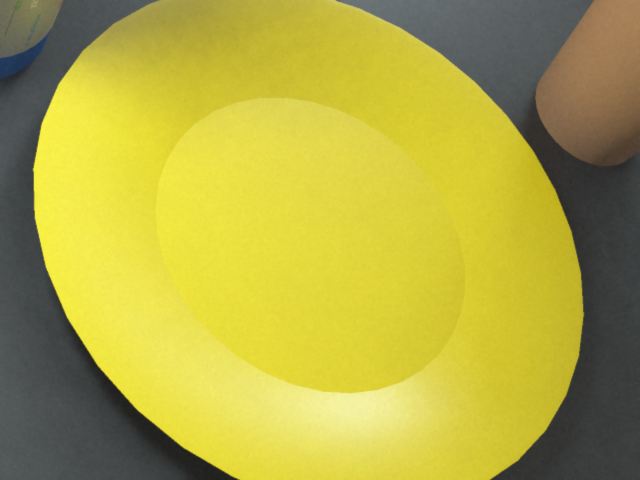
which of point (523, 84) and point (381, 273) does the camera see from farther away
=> That's point (523, 84).
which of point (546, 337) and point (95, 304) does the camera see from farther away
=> That's point (546, 337).
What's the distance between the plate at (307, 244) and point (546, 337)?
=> Approximately 10.6 centimetres.
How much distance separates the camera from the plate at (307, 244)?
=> It's 57.2 centimetres away.
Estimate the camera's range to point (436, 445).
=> Around 54.0 centimetres.
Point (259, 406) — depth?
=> Its depth is about 52.0 centimetres.
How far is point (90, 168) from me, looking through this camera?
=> I'd estimate 53.8 centimetres.
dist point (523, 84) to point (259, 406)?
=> Roughly 23.5 centimetres in a straight line.
